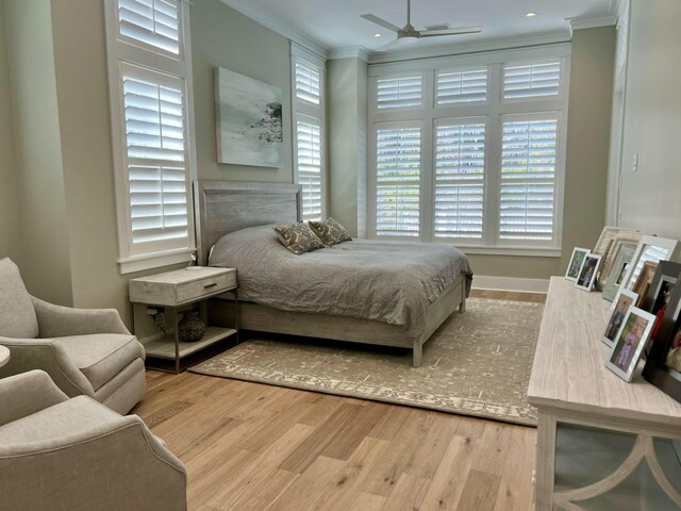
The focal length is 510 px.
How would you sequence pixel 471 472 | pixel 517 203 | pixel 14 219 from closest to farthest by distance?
pixel 471 472 → pixel 14 219 → pixel 517 203

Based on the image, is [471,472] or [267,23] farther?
[267,23]

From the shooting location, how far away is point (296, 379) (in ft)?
11.0

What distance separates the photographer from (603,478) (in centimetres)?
131

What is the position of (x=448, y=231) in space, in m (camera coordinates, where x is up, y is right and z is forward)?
(0.31, 1.40, 6.62)

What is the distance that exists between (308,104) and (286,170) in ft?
3.28

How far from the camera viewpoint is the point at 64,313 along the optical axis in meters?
2.90

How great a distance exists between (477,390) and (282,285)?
1.63 metres

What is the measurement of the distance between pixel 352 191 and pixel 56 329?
435 cm

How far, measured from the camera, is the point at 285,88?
562cm

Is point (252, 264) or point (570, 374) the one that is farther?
point (252, 264)

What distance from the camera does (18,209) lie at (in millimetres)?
3354

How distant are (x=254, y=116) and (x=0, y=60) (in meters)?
2.24

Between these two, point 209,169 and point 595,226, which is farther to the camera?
point 595,226

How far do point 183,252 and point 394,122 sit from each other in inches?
146

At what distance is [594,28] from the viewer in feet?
17.6

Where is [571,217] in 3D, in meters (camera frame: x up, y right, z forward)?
(0.42, 2.60, 5.72)

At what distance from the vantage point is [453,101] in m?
6.43

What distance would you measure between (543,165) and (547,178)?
6.4 inches

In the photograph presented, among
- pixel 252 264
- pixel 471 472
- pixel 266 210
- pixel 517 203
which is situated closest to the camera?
pixel 471 472

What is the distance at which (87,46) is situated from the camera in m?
3.30

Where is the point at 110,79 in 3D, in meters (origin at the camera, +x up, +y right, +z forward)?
(1.19, -1.56, 3.46)

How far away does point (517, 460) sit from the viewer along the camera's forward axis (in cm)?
234
